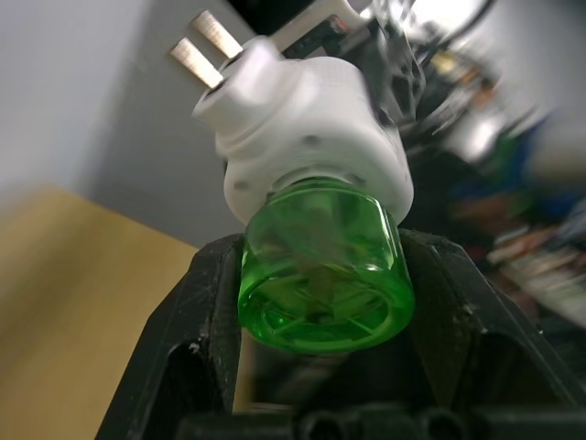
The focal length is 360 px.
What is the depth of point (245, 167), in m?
0.101
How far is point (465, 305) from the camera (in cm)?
6.4
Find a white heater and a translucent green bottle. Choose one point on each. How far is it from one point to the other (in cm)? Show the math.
White heater: at (302, 127), depth ~ 9.4 cm
Translucent green bottle: at (320, 276), depth ~ 7.9 cm
Difference across the image ~ 3.6 cm
Depth difference = 9.4 - 7.9 = 1.5 cm
Total distance = sqrt(difference across the image**2 + depth difference**2) = sqrt(3.6**2 + 1.5**2) = 3.9 cm
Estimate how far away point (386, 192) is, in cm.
10.5
